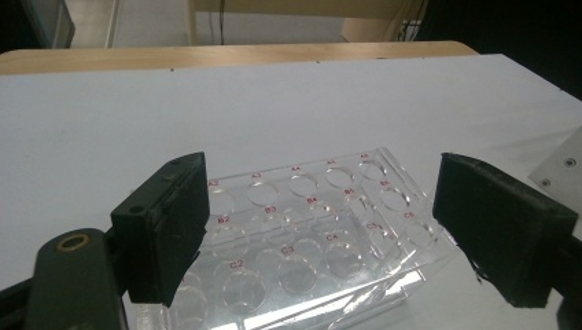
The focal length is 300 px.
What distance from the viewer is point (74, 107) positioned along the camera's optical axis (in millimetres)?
290

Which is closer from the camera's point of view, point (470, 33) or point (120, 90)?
point (120, 90)

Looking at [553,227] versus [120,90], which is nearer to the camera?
[553,227]

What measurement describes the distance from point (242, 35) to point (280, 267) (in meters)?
2.08

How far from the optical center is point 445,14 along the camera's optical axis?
1310 millimetres

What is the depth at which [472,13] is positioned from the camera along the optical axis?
1.18 m

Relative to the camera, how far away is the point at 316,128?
0.32 m

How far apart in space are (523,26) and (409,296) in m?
1.19

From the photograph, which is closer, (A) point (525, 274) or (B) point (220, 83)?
(A) point (525, 274)

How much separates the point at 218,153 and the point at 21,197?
14.8 cm

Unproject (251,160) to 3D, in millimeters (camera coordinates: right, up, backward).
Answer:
(-36, 5, -276)

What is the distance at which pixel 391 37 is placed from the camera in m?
1.77

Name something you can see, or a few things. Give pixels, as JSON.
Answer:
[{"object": "clear rack", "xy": [309, 234]}]

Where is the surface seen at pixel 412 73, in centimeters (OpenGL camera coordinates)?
(18.5, 13.9, -45.2)

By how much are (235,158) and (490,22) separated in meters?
1.27

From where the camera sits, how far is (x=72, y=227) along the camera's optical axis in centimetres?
20.5

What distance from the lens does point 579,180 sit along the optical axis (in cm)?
27.8

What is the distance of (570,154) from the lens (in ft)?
0.92
